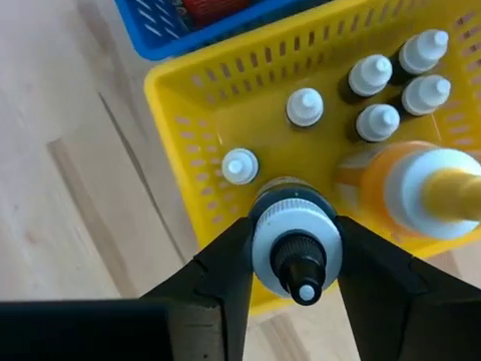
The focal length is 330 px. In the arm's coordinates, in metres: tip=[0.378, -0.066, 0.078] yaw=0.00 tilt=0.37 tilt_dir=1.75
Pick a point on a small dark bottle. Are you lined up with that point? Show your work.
Small dark bottle: pixel (295, 246)
Spot straight below the gripper: (300, 234)
Error right in the picture ~ -0.002 m
Error up in the picture ~ 0.000 m
Picture right, in the arm's axes = (cos(yaw), sin(yaw)) = (cos(0.00), sin(0.00)) = (1.000, 0.000)
Picture up, in the arm's axes = (-sin(yaw), cos(yaw)) = (0.000, 1.000)
Move = error right * picture right + error up * picture up = -0.002 * (1.000, 0.000) + 0.000 * (0.000, 1.000) = (-0.002, 0.000) m
New position = tip + move = (0.378, -0.066) + (-0.002, 0.000) = (0.376, -0.066) m
Distance to move = sqrt((-0.002)**2 + 0.000**2) = 0.002 m
Lined up (within 0.02 m)? 0.002 < 0.02, so yes
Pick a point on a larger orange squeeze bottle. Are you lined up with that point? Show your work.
Larger orange squeeze bottle: pixel (431, 191)
Spot straight below the gripper: (300, 234)
Error right in the picture ~ 0.037 m
Error up in the picture ~ 0.015 m
Picture right, in the arm's axes = (cos(yaw), sin(yaw)) = (cos(0.00), sin(0.00)) = (1.000, 0.000)
Picture up, in the arm's axes = (-sin(yaw), cos(yaw)) = (0.000, 1.000)
Move = error right * picture right + error up * picture up = 0.037 * (1.000, 0.000) + 0.015 * (0.000, 1.000) = (0.037, 0.015) m
New position = tip + move = (0.378, -0.066) + (0.037, 0.015) = (0.415, -0.051) m
Distance to move = sqrt(0.037**2 + 0.015**2) = 0.040 m
Lined up (within 0.02 m)? 0.040 >= 0.02, so no
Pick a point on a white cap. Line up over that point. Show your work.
White cap: pixel (263, 239)
Spot straight below the gripper: (300, 234)
Error right in the picture ~ -0.010 m
Error up in the picture ~ 0.001 m
Picture right, in the arm's axes = (cos(yaw), sin(yaw)) = (cos(0.00), sin(0.00)) = (1.000, 0.000)
Picture up, in the arm's axes = (-sin(yaw), cos(yaw)) = (0.000, 1.000)
Move = error right * picture right + error up * picture up = -0.010 * (1.000, 0.000) + 0.001 * (0.000, 1.000) = (-0.010, 0.001) m
New position = tip + move = (0.378, -0.066) + (-0.010, 0.001) = (0.368, -0.065) m
Distance to move = sqrt((-0.010)**2 + 0.001**2) = 0.010 m
Lined up already (within 0.02 m)? 0.010 < 0.02, so yes
